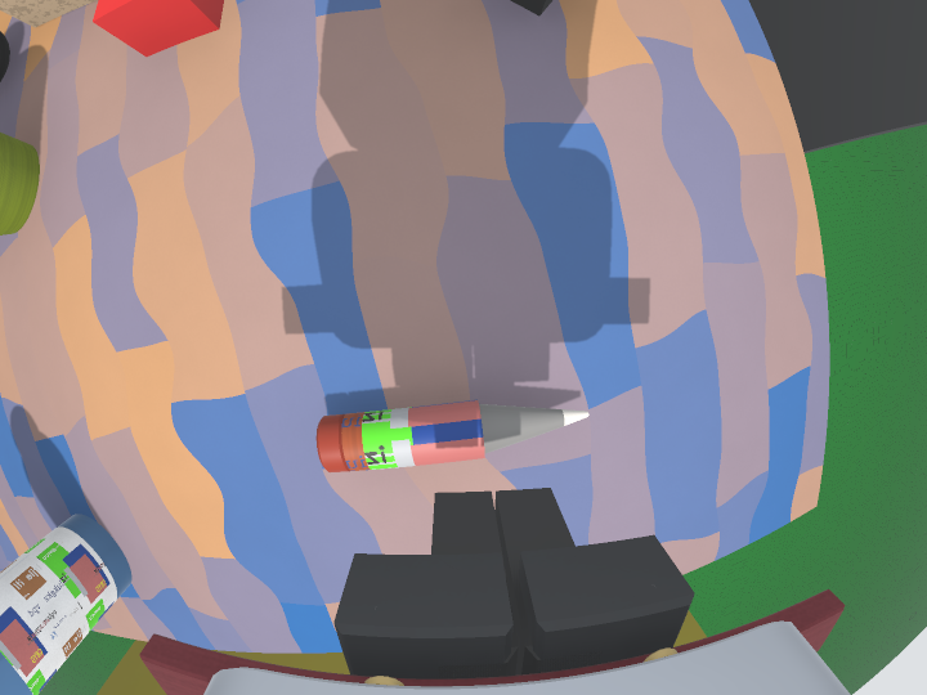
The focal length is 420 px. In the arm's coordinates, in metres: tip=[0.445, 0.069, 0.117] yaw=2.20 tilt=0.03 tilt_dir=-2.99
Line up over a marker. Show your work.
Marker: pixel (430, 434)
Where the gripper would land: (479, 457)
Gap right in the picture: about -0.014 m
Gap up in the picture: about 0.009 m
Picture right, in the arm's axes = (cos(yaw), sin(yaw)) = (cos(2.20), sin(2.20)) = (-0.589, 0.808)
Picture up, in the arm's axes = (-sin(yaw), cos(yaw)) = (-0.808, -0.589)
Move = gap right * picture right + gap up * picture up = -0.014 * (-0.589, 0.808) + 0.009 * (-0.808, -0.589) = (0.001, -0.017) m
New position = tip + move = (0.445, 0.069) + (0.001, -0.017) = (0.446, 0.052) m
Length of the move = sqrt(0.001^2 + (-0.017)^2) = 0.017 m
Lined up before moving (within 0.02 m)? 0.017 < 0.02, so yes
